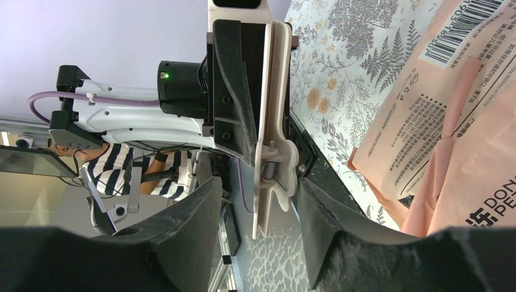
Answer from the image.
The white clip located at <90, 95> appears at a camera distance of 35.1 centimetres.
Relative to the jaws, the side-to-side position of the white clip located at <90, 95> is 22.9 centimetres left.
